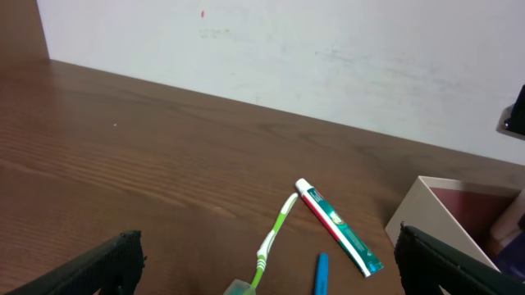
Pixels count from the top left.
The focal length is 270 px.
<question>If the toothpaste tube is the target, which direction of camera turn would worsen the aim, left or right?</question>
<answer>left</answer>
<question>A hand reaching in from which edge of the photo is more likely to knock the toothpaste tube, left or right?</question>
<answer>right</answer>
